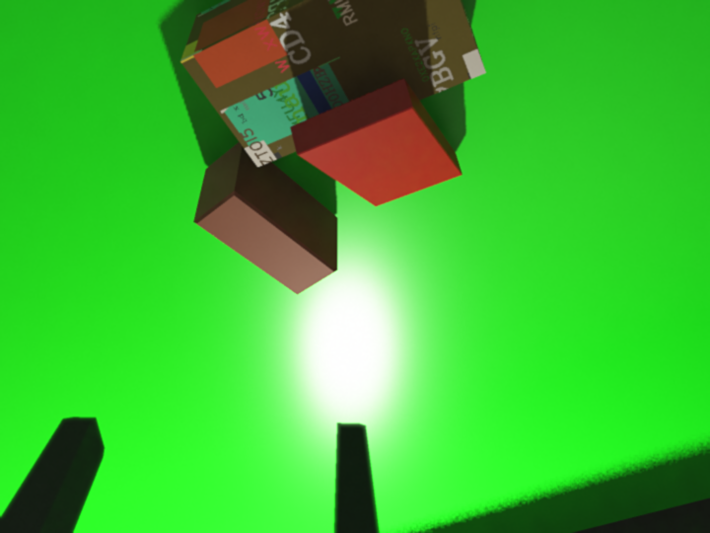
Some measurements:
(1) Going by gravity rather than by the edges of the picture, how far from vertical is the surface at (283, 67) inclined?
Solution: 90 degrees.
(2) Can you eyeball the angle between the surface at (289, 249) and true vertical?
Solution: 90 degrees.
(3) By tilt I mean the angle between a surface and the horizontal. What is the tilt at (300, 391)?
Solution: 0 degrees.
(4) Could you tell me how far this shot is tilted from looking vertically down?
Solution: 46 degrees.
